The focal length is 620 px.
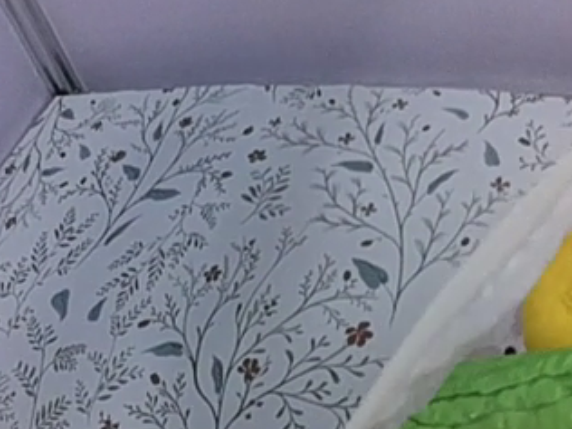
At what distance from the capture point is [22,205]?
58.4cm

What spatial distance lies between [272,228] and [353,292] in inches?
3.60

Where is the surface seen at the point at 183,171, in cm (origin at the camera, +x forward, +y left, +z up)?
(55.1, 9.2, 4.0)

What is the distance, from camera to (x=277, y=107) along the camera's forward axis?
58.2 centimetres

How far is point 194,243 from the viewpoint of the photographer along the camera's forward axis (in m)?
0.487

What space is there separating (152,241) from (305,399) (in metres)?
0.200

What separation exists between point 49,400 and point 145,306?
0.335 ft

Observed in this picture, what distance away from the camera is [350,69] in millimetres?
642

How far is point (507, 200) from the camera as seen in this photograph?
0.439m

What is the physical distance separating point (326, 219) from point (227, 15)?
0.286 meters

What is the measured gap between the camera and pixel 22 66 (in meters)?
0.701

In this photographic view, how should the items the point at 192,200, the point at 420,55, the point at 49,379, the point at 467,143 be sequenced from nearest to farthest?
the point at 49,379 → the point at 467,143 → the point at 192,200 → the point at 420,55

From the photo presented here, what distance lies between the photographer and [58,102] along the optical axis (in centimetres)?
70.4

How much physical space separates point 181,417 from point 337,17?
41.2 cm

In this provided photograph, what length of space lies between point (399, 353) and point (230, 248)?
16.7cm

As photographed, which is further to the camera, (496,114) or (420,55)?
(420,55)

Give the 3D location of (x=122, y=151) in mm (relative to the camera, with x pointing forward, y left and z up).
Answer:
(599, 163, 64)

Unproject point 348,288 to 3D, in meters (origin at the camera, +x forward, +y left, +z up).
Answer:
(0.422, -0.043, -0.051)

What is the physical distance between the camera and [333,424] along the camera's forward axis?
35.6 centimetres

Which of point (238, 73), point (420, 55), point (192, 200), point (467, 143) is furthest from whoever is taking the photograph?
point (238, 73)

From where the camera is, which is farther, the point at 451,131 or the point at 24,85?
the point at 24,85

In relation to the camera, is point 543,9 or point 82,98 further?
point 82,98

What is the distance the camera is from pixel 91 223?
536 mm
